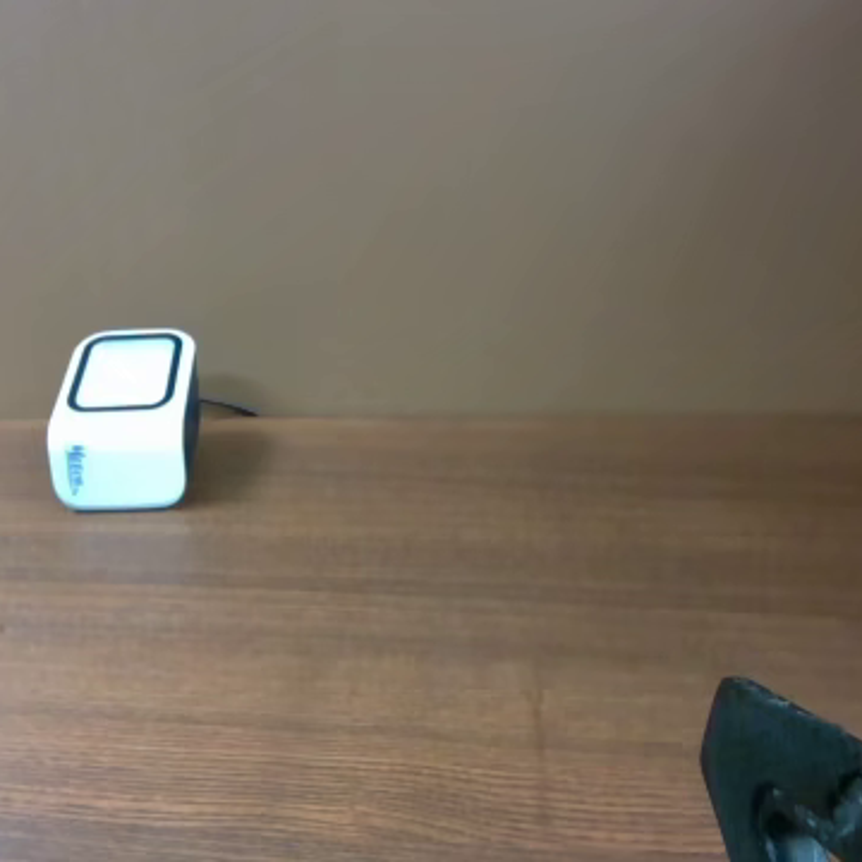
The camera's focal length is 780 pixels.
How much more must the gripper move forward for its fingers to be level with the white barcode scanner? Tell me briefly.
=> About 38.2 cm.
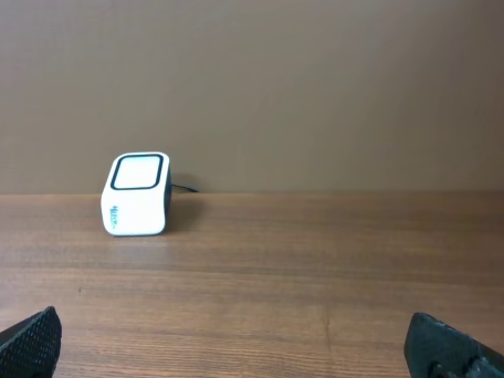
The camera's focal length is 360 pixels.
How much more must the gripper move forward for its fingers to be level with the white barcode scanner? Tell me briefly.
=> About 40.1 cm.
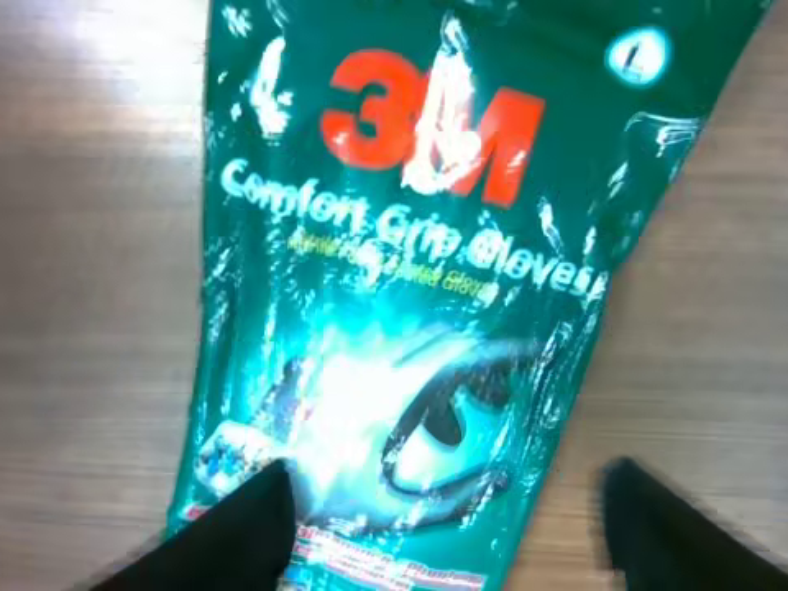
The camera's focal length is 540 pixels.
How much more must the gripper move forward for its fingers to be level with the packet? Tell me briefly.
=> About 8.3 cm.
